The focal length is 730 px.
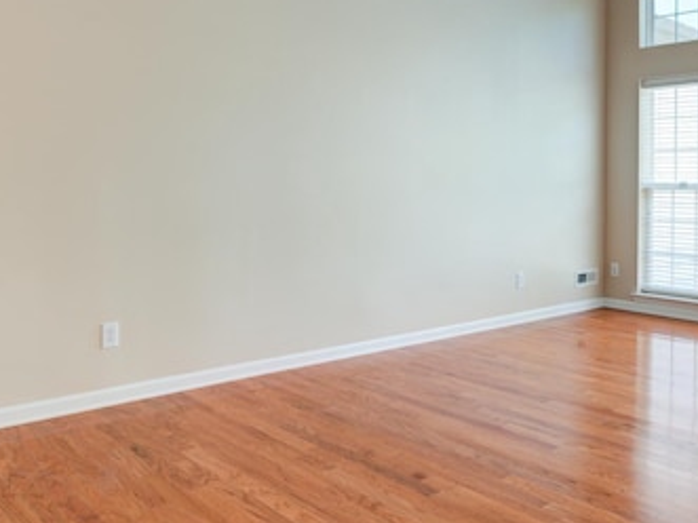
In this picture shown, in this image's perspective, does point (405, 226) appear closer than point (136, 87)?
No

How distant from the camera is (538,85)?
5760 mm

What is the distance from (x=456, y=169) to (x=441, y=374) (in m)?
1.62

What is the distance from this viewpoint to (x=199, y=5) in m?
3.92

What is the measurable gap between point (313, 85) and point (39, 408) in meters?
2.28

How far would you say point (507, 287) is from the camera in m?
5.75

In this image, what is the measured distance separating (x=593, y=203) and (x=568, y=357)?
2.15m

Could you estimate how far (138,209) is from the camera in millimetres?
3855

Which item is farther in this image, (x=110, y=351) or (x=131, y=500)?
(x=110, y=351)

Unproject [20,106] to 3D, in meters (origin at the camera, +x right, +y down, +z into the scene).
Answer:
(-1.53, -0.74, 3.46)

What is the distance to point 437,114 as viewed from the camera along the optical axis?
5.09m

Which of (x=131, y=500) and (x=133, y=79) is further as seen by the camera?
(x=133, y=79)

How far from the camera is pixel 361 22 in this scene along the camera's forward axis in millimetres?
4607

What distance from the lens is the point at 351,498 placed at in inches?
108

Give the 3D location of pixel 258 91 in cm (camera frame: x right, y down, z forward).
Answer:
(-52, -99, 419)

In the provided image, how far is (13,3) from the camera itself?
3384 mm

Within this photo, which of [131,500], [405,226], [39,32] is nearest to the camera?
[131,500]

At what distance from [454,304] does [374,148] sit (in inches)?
54.4

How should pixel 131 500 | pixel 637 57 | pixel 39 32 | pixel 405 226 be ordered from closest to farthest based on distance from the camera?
1. pixel 131 500
2. pixel 39 32
3. pixel 405 226
4. pixel 637 57

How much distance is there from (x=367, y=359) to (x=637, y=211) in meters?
3.03

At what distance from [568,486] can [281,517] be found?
1.06 meters

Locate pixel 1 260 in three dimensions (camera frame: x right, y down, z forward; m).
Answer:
(-1.59, -0.02, 3.50)

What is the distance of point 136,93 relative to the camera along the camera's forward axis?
3764mm
